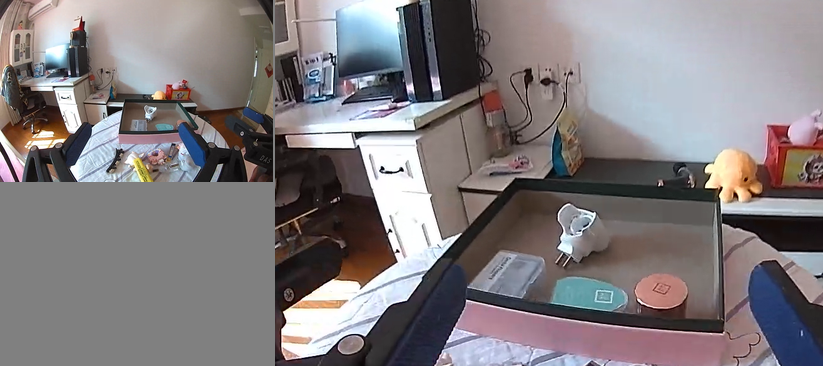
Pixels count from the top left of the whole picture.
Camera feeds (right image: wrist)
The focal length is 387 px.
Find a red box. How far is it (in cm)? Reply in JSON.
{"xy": [811, 161], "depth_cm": 116.8}
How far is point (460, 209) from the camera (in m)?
1.328
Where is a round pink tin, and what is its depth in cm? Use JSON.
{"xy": [661, 289], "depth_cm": 30.9}
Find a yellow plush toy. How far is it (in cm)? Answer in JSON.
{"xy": [730, 173], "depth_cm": 116.6}
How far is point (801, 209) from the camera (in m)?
1.083
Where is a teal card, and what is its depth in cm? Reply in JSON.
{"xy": [589, 292], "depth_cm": 33.5}
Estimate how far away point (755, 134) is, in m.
1.387
